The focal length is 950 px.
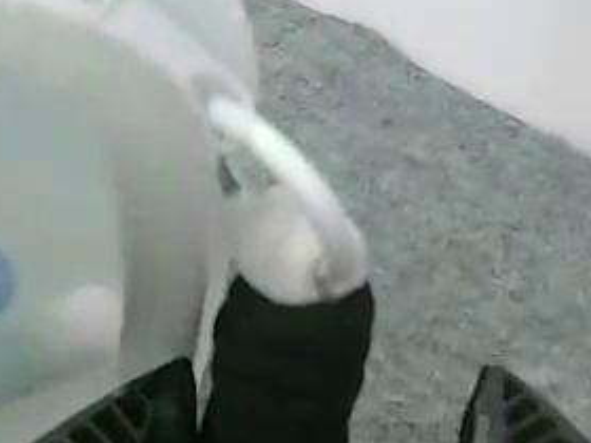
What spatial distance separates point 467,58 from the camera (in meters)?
0.419

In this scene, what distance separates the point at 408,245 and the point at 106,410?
0.233m

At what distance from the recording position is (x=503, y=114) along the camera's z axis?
0.411 metres

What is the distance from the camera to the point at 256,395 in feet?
0.384

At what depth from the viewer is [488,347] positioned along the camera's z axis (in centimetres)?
31.2

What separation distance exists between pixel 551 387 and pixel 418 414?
0.157 feet

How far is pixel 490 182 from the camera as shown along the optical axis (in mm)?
375

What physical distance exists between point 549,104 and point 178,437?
319 millimetres

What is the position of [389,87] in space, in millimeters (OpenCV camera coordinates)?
(41, -58, 411)

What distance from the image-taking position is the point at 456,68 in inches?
16.63

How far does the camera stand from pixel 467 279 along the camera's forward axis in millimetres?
333

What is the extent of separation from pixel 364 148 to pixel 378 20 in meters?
0.093

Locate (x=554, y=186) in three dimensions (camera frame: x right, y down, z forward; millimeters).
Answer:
(103, -14, 380)

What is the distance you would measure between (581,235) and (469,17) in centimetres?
11.3

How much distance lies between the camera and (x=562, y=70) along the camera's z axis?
15.67 inches

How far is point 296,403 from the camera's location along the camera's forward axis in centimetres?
11.7

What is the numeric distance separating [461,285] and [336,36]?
0.507ft

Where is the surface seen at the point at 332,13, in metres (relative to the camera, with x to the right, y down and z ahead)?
(0.018, -0.099, 0.452)
